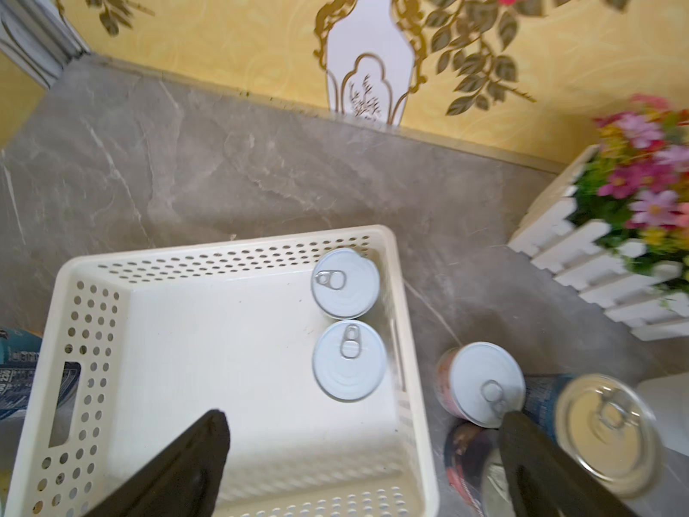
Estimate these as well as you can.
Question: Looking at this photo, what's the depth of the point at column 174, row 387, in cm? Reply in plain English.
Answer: 33.3 centimetres.

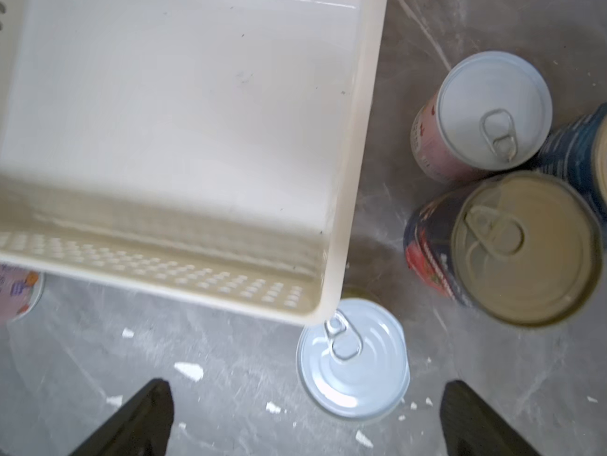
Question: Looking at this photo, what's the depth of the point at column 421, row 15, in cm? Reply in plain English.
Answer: 26.5 centimetres.

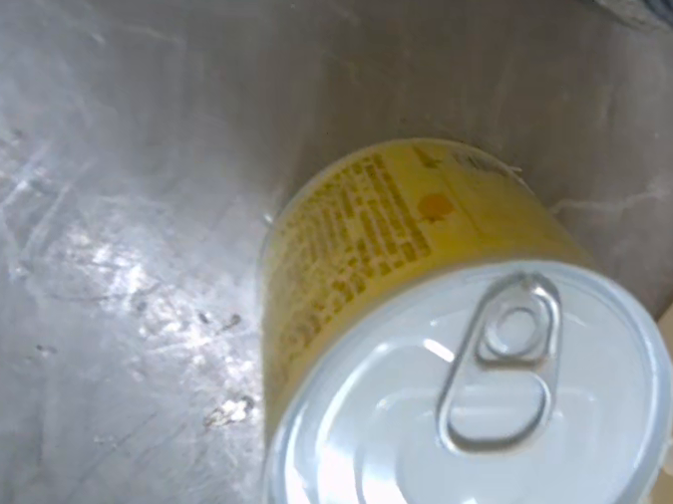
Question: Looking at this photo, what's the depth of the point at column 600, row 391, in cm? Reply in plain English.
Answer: 11.7 centimetres.

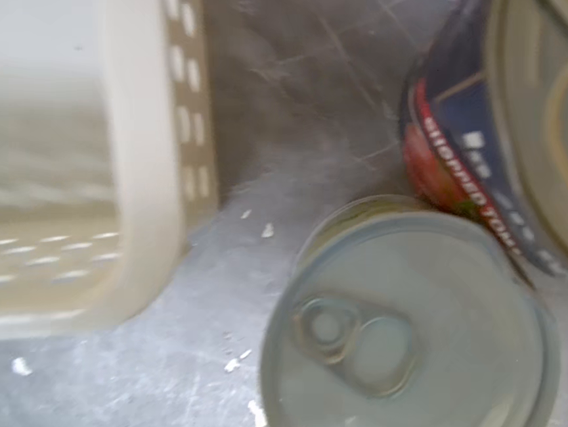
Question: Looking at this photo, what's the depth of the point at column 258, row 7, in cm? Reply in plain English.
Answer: 16.2 centimetres.

